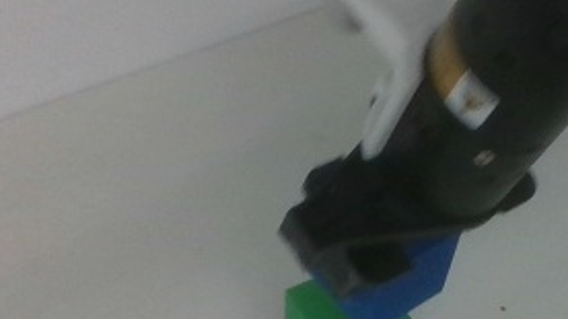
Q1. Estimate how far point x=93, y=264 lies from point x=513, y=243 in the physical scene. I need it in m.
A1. 0.283

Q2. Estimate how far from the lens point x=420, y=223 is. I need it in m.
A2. 0.348

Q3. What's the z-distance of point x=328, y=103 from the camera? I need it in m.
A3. 0.737

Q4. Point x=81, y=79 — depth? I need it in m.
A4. 0.755

